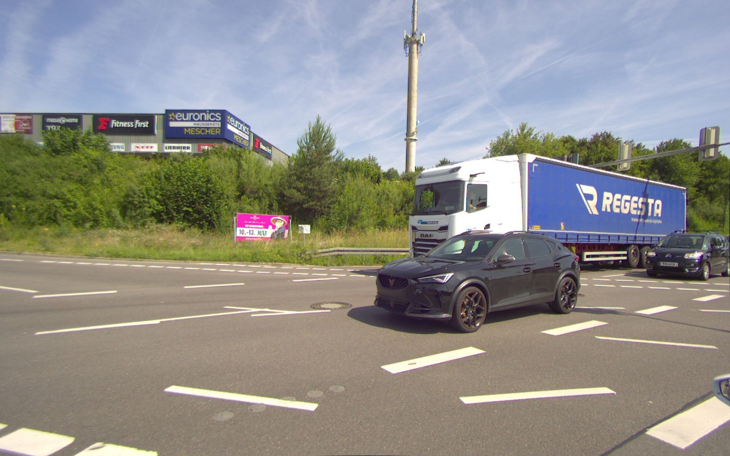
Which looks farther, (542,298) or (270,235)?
(270,235)

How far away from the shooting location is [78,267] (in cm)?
1221

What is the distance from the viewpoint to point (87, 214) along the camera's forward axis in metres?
20.7

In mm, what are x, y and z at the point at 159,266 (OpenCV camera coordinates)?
(-7392, 1205, 13251)

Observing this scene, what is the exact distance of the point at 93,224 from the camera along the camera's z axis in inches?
815

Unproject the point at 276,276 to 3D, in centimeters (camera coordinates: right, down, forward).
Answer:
(-285, 137, 1177)

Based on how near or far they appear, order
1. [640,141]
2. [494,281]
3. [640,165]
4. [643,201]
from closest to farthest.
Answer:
1. [494,281]
2. [643,201]
3. [640,165]
4. [640,141]

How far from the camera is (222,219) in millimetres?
23583

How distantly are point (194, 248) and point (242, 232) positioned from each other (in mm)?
5625

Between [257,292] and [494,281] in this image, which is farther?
[257,292]

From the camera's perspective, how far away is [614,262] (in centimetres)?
1878

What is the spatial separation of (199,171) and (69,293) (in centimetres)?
1669

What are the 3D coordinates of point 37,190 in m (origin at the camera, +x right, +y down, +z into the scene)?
(-18.02, -2.14, 20.43)

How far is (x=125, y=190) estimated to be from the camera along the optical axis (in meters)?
21.5

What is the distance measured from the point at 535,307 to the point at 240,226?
60.2 feet

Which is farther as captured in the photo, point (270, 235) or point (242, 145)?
point (242, 145)

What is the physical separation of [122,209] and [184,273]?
1354cm

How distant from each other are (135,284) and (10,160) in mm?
18839

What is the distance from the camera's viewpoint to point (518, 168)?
12325mm

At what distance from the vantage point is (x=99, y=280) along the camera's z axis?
10108 millimetres

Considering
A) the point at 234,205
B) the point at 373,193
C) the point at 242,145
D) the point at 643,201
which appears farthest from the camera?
the point at 373,193

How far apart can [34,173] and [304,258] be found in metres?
17.1

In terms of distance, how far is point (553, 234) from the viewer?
13.5m
